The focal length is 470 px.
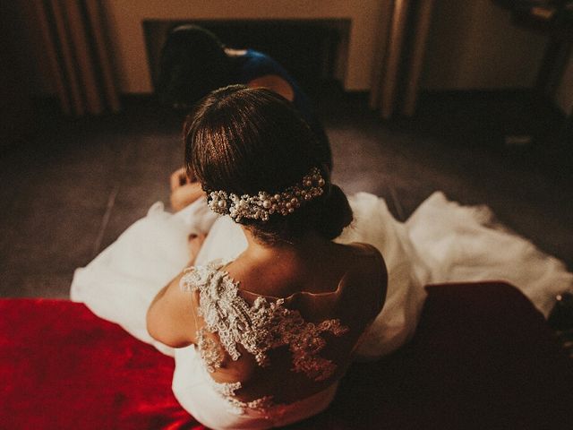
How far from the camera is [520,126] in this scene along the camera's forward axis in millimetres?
3328

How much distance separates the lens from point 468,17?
3.38 m

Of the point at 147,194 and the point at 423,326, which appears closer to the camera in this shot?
the point at 423,326

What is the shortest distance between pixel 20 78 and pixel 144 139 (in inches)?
33.0

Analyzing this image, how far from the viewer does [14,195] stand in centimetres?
259

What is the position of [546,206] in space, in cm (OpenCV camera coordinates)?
(140, -5, 255)

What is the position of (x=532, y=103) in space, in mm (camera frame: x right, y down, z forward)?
(1822, -827, 3518)

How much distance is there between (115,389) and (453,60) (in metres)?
3.33

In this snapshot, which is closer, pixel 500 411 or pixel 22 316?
pixel 500 411

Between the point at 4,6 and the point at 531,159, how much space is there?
11.7ft

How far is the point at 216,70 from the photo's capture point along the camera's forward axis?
1.52 m

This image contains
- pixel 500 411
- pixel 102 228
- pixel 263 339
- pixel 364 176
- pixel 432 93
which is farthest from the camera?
pixel 432 93

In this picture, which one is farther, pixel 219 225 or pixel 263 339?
pixel 219 225

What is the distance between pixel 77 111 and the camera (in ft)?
11.1

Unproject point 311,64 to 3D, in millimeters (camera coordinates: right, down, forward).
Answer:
(187, -1139, 3604)

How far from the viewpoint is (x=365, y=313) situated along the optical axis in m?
0.94

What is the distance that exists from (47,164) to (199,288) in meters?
2.44

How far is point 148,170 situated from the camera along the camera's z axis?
284 cm

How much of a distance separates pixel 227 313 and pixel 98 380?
0.59 metres

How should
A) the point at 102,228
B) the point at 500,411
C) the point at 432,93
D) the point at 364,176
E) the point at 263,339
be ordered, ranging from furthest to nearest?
the point at 432,93, the point at 364,176, the point at 102,228, the point at 500,411, the point at 263,339

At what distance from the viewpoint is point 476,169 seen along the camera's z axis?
9.49 ft

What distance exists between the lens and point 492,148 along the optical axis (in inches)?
122

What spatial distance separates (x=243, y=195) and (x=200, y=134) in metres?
0.11
